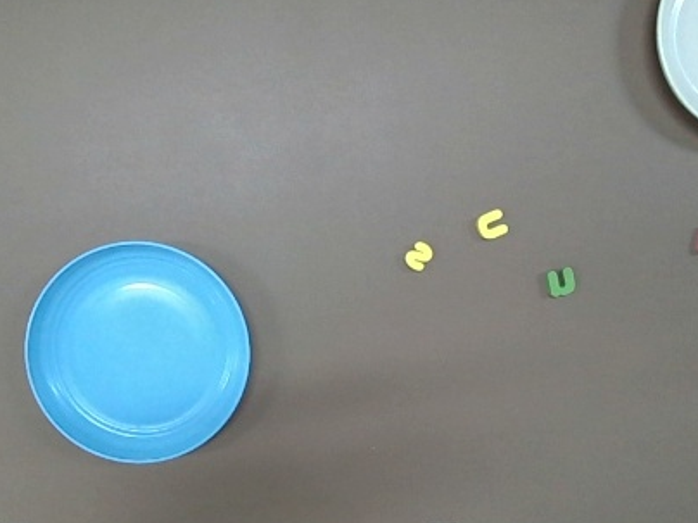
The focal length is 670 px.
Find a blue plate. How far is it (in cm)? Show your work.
Location: (137, 344)
Endpoints: (25, 352), (249, 352)
Apparent size = 249 - 25 = 224 px
True size ≈ 19.8 cm
Distance = focal length × true size / apparent size = 670 × 19.8 / 224 = 59.2 cm
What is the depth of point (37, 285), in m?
0.61
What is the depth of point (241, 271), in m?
0.61
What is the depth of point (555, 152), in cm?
60.3
